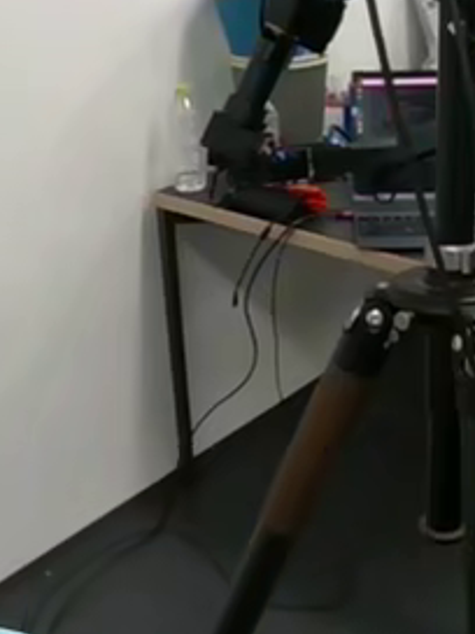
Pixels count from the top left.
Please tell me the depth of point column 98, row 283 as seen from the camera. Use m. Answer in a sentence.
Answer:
The depth of point column 98, row 283 is 1.77 m.
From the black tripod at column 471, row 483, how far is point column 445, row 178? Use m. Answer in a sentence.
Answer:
The estimated distance from point column 445, row 178 to the black tripod at column 471, row 483 is 0.23 m.
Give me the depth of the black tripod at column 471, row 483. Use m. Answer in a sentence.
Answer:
The camera is separated from the black tripod at column 471, row 483 by 0.69 m.
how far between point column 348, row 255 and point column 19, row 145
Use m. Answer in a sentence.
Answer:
The actual distance between point column 348, row 255 and point column 19, row 145 is close to 0.58 m.
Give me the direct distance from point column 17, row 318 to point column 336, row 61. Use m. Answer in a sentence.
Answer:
The estimated distance from point column 336, row 61 to point column 17, row 318 is 0.97 m.
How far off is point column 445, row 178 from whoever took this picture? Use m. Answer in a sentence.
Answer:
The depth of point column 445, row 178 is 0.65 m.
